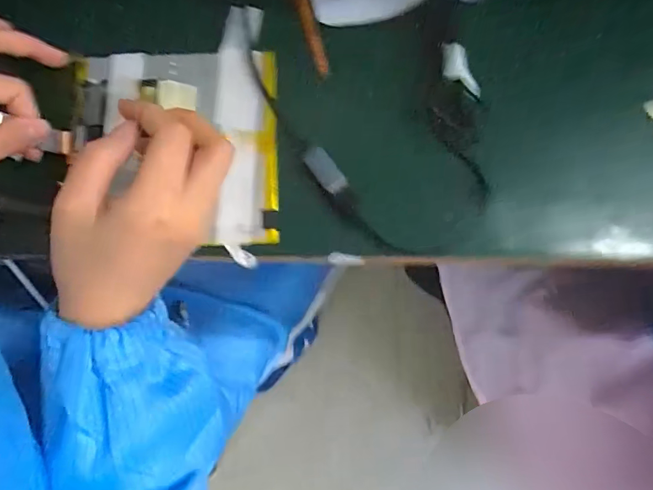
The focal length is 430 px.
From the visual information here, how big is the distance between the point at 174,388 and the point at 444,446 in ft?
2.934

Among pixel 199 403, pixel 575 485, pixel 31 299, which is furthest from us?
pixel 575 485

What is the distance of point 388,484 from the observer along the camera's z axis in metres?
0.951

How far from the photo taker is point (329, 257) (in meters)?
0.255

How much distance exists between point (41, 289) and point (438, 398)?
35.81 inches

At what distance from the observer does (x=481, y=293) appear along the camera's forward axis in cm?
52.9

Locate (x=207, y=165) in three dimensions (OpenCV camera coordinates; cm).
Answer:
(-5.8, -3.9, 20.7)

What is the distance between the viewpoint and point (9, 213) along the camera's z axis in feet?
0.855

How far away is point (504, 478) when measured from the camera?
0.905 metres

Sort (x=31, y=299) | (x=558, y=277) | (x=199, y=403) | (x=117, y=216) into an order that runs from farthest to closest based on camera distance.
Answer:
1. (x=558, y=277)
2. (x=31, y=299)
3. (x=199, y=403)
4. (x=117, y=216)

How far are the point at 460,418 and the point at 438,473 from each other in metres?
0.128

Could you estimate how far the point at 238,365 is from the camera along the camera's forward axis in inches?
17.19

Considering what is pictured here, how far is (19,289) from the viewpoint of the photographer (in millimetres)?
265

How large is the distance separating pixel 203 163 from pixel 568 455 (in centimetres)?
98.6

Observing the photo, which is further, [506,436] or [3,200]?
[506,436]

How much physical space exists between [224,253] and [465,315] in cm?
41.4

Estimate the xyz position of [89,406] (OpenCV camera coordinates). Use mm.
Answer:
(-113, 77, 204)

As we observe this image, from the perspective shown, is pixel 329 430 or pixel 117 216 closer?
pixel 117 216

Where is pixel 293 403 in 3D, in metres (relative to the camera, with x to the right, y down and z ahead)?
(-0.081, 0.389, 1.046)

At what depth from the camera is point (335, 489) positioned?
950 millimetres

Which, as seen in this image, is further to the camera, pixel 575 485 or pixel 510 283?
pixel 575 485

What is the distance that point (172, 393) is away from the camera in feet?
0.755

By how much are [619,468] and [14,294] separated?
102.4cm
